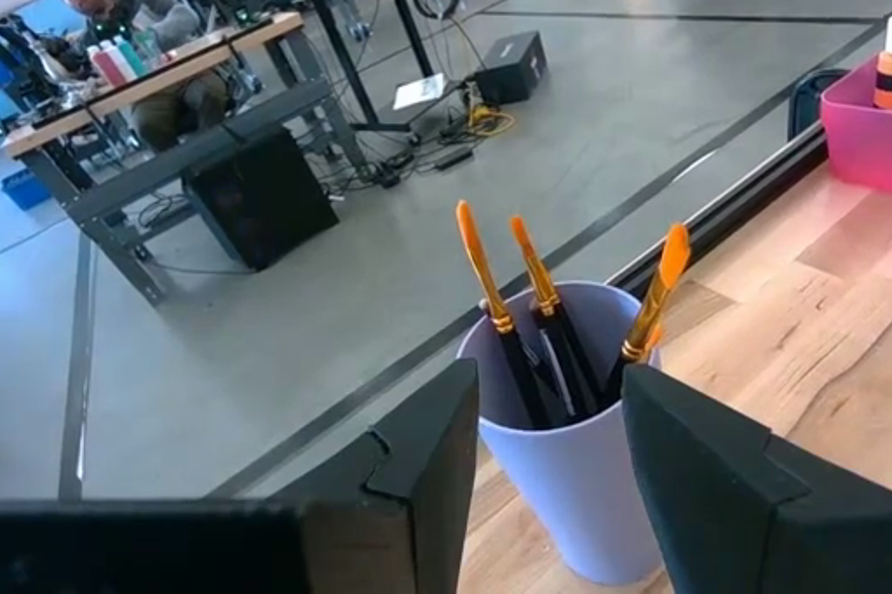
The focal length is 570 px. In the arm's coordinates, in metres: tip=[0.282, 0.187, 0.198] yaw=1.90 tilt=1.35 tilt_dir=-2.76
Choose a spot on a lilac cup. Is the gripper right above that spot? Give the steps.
Lilac cup: at (565, 438)
Where the gripper would land: below the picture
Gap right in the picture ≈ -0.005 m
Gap up in the picture ≈ 0.047 m
Picture right, in the arm's axes = (cos(yaw), sin(yaw)) = (cos(1.90), sin(1.90)) = (-0.323, 0.946)
Picture up, in the arm's axes = (-sin(yaw), cos(yaw)) = (-0.946, -0.323)
Move = gap right · picture right + gap up · picture up = -0.005 · (-0.323, 0.946) + 0.047 · (-0.946, -0.323) = (-0.043, -0.020) m
Goal = tip + move = (0.282, 0.187) + (-0.043, -0.020) = (0.239, 0.167) m
Length of the move = √((-0.043)² + (-0.020)²) = 0.047 m
Lined up (within 0.02 m)? 0.047 ≥ 0.02, so no
